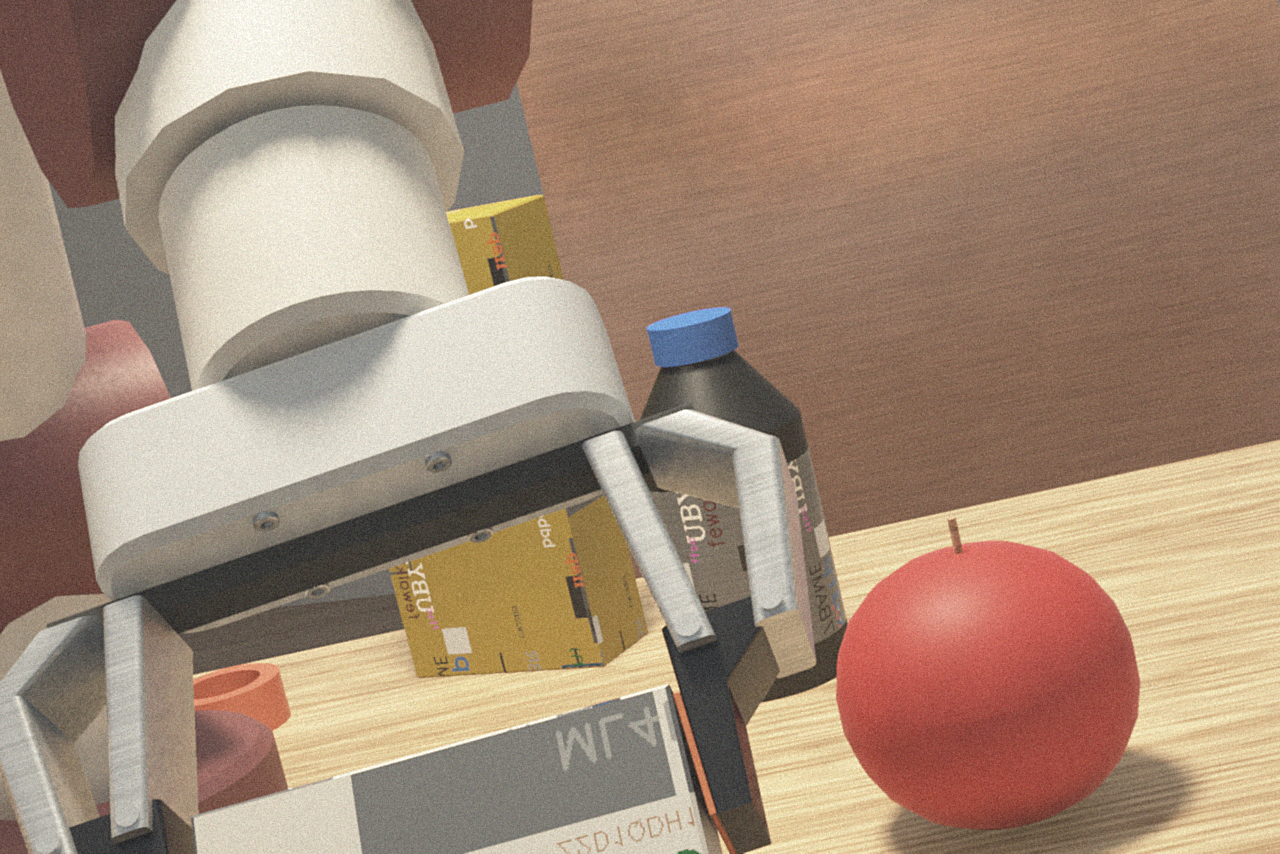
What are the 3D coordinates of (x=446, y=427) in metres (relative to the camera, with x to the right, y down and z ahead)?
(-0.036, 0.000, 0.431)

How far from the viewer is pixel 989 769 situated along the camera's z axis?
2.026 ft

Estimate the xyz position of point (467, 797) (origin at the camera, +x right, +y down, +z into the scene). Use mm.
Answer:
(-30, 63, 401)

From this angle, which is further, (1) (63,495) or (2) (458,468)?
(1) (63,495)

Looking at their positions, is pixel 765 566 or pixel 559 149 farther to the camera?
pixel 559 149

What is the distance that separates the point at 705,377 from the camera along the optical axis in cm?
80.1

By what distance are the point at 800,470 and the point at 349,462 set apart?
391 mm

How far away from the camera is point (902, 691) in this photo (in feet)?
2.044

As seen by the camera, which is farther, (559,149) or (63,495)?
(559,149)

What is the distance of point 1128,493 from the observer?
963 millimetres

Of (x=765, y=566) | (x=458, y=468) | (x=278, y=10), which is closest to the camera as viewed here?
(x=765, y=566)

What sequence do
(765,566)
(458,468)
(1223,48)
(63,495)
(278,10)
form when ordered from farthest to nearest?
1. (1223,48)
2. (63,495)
3. (278,10)
4. (458,468)
5. (765,566)

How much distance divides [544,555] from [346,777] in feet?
1.589

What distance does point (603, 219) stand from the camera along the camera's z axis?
1.913m

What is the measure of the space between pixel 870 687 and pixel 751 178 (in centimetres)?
130.0

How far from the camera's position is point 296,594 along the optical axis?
1.511 feet

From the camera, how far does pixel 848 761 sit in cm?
73.2

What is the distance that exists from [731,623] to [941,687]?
0.220 meters

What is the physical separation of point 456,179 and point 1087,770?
0.815 ft

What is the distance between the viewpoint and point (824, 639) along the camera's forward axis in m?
0.812

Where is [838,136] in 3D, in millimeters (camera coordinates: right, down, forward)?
(161, -235, 1894)

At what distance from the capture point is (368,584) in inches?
176.15

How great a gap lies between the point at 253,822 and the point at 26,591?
0.338m
